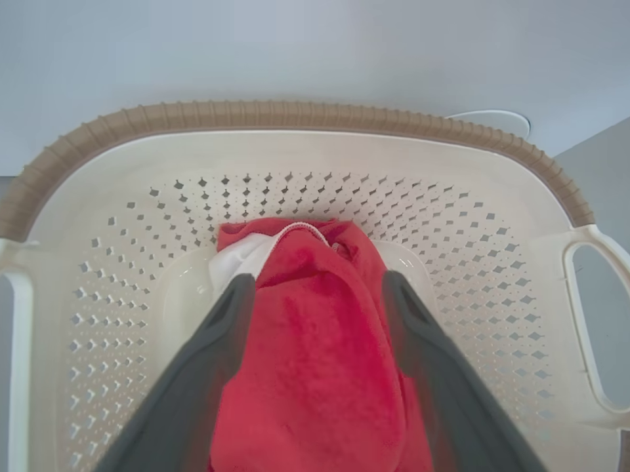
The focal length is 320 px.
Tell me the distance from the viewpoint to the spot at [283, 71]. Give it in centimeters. 13.4 cm.
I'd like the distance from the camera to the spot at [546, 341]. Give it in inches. 7.4 in.
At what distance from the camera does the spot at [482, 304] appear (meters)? 0.226 m.
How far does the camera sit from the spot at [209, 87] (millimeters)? 139 mm.
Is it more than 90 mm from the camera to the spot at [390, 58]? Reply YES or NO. YES.
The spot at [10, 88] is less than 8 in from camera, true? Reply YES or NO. YES.
